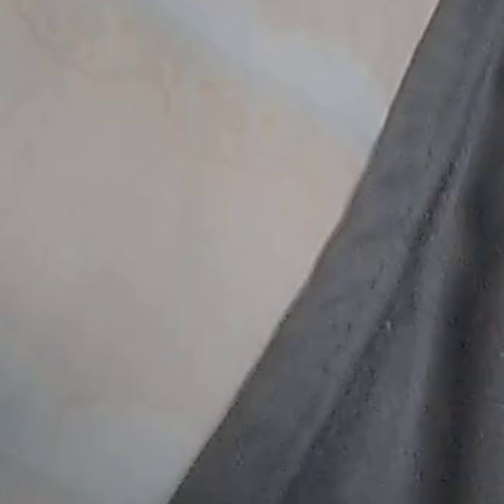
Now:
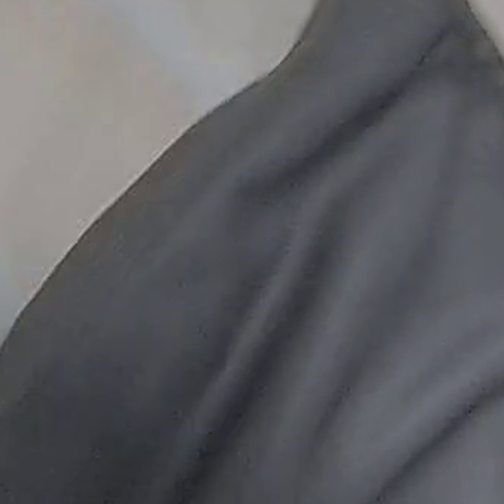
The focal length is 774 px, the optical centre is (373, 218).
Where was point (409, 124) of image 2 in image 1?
out of view
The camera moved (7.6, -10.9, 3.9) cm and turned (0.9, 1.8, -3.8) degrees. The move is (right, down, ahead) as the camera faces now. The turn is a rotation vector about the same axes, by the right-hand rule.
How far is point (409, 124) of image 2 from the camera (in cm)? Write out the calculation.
Same point in image 1: out of view, so can't triangulate
Depth: about 20.8 cm
